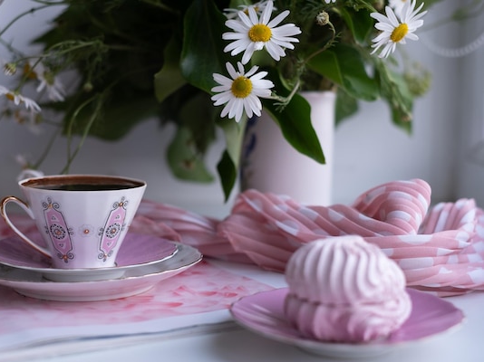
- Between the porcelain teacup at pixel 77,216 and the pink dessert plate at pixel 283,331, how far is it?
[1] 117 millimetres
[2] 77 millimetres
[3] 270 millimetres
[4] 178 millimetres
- [4] 178 millimetres
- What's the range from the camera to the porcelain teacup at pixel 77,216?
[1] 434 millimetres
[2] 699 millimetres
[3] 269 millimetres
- [2] 699 millimetres
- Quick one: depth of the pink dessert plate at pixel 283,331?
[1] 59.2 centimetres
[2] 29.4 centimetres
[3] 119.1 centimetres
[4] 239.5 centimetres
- [1] 59.2 centimetres
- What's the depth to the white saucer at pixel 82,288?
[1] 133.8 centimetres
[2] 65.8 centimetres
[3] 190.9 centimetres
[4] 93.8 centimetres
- [2] 65.8 centimetres
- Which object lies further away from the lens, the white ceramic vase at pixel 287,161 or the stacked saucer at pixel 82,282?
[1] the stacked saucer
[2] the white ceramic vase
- [2] the white ceramic vase
